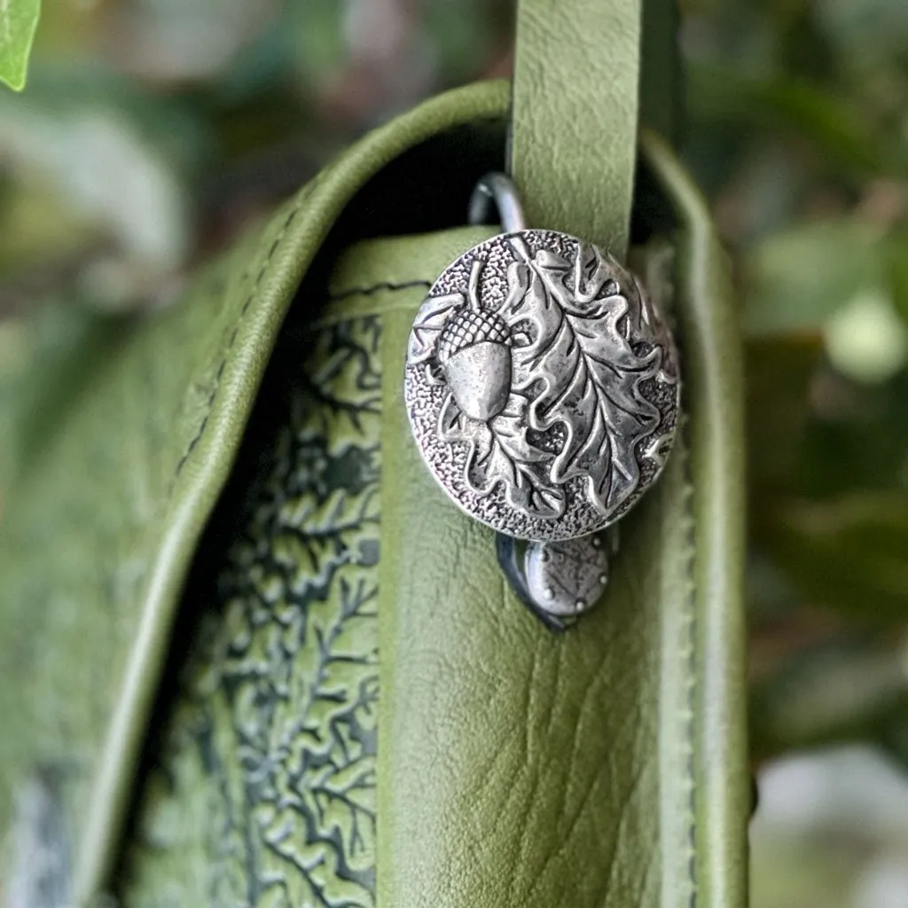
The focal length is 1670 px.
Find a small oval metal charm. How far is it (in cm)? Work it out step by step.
Location: (540, 381)
Opposite edges: (499, 175), (570, 536)
Apparent size = √((570 − 499)² + (536 − 175)²) = 368 px
Real size ≈ 3.9 cm
Distance = focal length × real size / apparent size = 1670 × 3.9 / 368 = 17.7 cm
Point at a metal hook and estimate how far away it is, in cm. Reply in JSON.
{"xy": [499, 199], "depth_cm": 18.4}
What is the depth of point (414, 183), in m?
0.201
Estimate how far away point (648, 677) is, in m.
0.193
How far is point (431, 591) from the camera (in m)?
0.181
